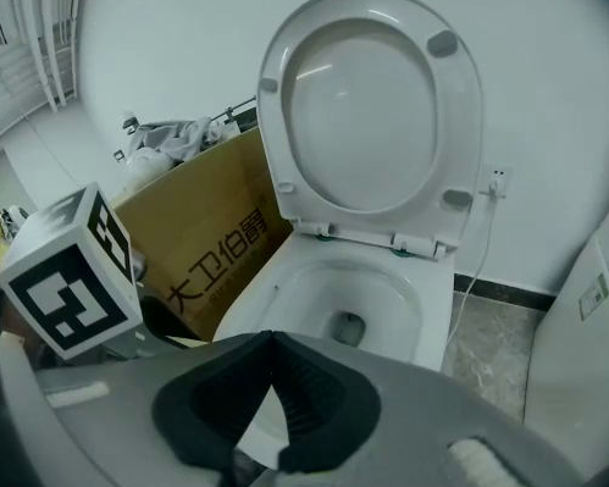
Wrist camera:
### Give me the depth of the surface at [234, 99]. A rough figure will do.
about 526 millimeters

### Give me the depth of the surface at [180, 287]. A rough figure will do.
about 329 millimeters

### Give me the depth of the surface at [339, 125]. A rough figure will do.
about 264 millimeters

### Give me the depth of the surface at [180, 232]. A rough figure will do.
about 313 millimeters

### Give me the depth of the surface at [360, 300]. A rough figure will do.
about 421 millimeters

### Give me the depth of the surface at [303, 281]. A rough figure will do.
about 426 millimeters

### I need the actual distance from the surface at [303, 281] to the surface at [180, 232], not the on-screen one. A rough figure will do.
about 290 millimeters

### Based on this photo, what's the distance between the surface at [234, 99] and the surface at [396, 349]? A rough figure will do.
about 838 millimeters

